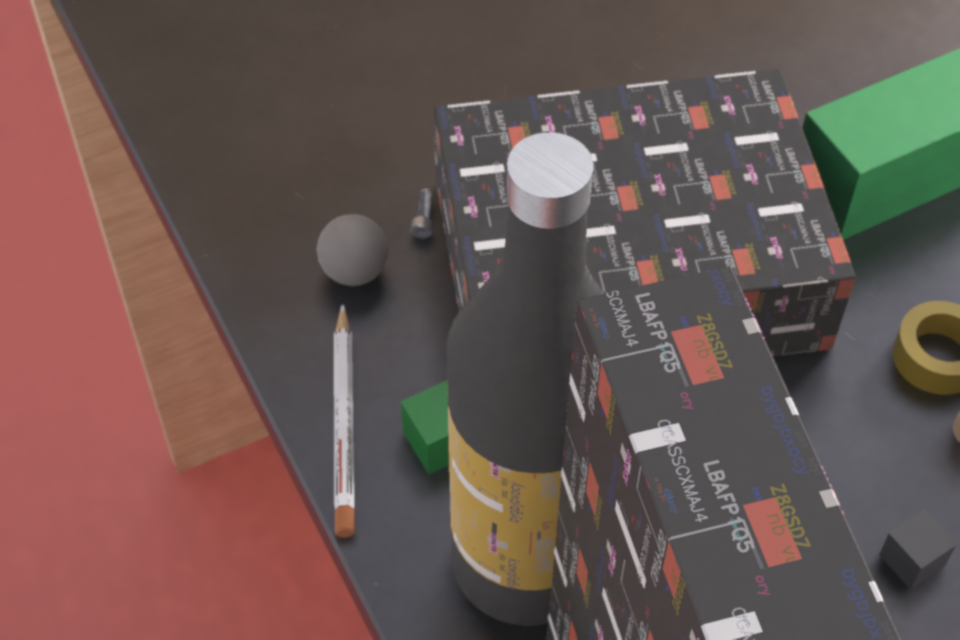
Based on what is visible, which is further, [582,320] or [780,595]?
[582,320]

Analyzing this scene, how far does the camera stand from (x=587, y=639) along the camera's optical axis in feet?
2.175

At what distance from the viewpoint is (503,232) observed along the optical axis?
837 mm

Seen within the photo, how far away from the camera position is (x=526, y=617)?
77.3 centimetres

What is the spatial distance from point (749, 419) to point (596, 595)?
139 mm

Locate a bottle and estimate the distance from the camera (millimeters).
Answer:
(518,385), 619 millimeters

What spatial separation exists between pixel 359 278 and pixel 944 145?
0.337 metres

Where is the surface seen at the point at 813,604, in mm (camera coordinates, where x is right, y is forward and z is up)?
(100, 476, -85)

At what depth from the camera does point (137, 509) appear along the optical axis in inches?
61.33

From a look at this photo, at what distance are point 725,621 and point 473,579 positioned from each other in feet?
0.995

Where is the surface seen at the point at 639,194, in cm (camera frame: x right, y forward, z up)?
(8.6, 85.2, 6.7)

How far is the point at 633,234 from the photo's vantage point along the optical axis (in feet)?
2.744

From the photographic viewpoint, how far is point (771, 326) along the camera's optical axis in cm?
84.7

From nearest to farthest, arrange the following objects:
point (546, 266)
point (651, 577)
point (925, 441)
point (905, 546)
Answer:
point (651, 577) → point (546, 266) → point (905, 546) → point (925, 441)

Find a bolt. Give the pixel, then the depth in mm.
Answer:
(423, 216), 916 mm

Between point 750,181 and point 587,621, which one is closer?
point 587,621

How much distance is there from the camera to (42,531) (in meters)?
1.543

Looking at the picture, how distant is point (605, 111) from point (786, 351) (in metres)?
0.167

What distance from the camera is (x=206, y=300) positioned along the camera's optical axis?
35.58 inches
